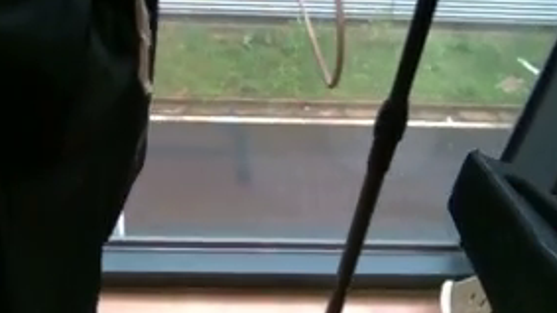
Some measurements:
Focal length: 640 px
Q: How far off is point column 201, row 123 from whoever took this picture?
A: 1.40 m
Q: what is distance between point column 207, row 209 and point column 201, row 123
A: 0.26 m
Q: Give the depth of point column 60, row 26 relative to the camera.
A: 0.48 m
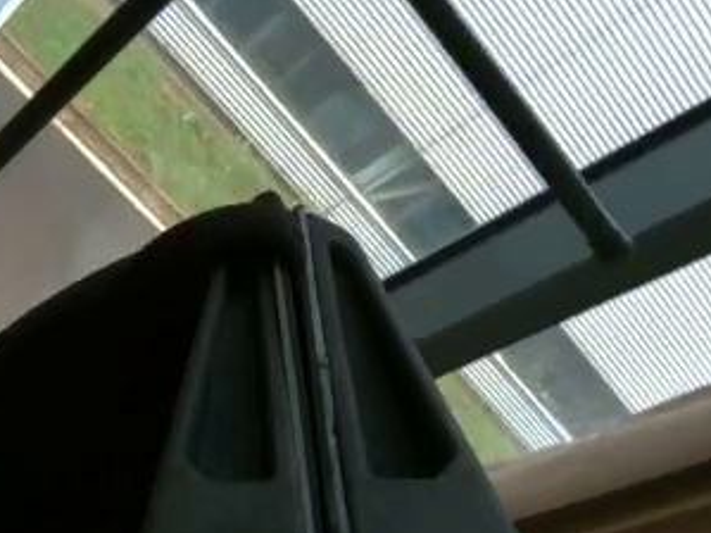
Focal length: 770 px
Q: How far off is point column 512, row 3 from whoever took this picture?
A: 1.05 m
Q: what is distance between point column 512, row 3 and point column 405, row 193
A: 0.30 m
Q: Give the depth of point column 498, row 293 relative to the camera.
A: 0.96 m
